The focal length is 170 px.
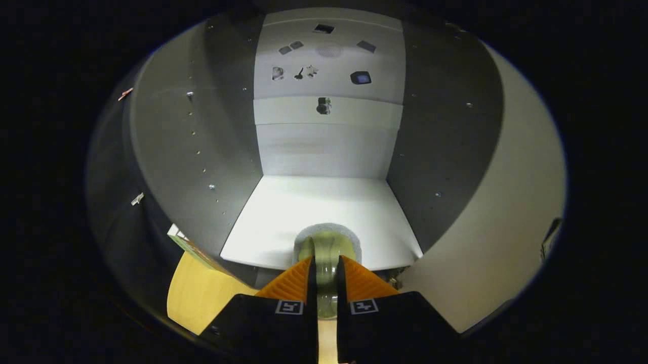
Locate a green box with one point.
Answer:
(190, 245)

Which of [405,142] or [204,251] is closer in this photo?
[204,251]

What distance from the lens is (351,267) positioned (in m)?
0.120

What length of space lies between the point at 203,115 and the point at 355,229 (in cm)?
32.9

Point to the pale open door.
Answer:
(506,227)

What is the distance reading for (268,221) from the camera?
293 mm

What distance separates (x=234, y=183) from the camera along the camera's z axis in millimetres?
289

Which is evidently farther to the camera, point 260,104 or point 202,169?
point 260,104

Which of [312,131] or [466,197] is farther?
[312,131]

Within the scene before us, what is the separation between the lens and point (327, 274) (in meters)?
0.126

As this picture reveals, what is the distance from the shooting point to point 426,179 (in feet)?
0.840

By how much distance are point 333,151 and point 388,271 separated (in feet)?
1.203

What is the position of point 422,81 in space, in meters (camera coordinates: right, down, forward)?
(0.182, -0.237, 0.212)

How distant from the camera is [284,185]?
1.303ft

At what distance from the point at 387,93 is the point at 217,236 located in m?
0.470

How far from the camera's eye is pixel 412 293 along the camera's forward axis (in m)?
0.065

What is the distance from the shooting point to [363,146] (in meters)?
0.381

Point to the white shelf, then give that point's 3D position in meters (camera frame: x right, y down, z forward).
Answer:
(314,212), at (-0.026, 0.053, 0.318)

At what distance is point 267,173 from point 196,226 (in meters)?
0.280

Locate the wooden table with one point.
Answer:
[202,293]

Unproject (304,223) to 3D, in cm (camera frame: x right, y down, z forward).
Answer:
(-4.2, 7.2, 29.4)

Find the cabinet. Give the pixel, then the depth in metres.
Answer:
(202,151), 0.188 metres
